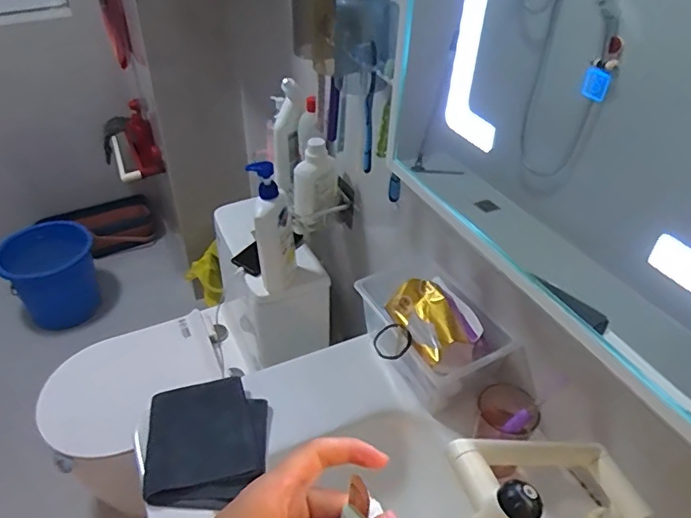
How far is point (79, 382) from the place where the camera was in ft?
4.196

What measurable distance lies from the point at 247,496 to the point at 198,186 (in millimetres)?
1992

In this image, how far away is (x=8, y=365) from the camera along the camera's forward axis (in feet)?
5.917

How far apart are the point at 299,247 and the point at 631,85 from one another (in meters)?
1.818

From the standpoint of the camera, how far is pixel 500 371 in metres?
0.738

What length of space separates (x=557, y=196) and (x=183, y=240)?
1760mm

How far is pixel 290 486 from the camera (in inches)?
11.98

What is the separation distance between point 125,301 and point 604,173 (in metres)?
2.189

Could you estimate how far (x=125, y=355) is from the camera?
133.7cm

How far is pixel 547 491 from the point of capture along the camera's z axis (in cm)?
72.5

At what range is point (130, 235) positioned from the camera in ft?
7.255

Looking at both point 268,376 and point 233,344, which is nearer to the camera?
point 268,376

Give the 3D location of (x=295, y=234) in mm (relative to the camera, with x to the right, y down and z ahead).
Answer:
(-104, -51, 1085)

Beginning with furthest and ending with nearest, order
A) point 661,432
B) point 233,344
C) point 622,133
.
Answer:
point 622,133, point 233,344, point 661,432

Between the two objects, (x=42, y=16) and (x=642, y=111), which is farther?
(x=642, y=111)

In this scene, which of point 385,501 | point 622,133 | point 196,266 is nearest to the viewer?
point 385,501

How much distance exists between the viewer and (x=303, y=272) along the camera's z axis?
1.143m

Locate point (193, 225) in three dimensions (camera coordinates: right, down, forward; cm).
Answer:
(-64.8, -14.0, 220.0)

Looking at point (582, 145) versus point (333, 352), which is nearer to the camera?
point (333, 352)

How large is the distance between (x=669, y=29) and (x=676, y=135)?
42.4cm

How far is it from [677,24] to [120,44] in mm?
2071

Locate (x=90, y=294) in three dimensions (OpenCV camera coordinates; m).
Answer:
(-0.989, 0.137, 1.981)

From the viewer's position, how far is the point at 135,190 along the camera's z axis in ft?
7.341
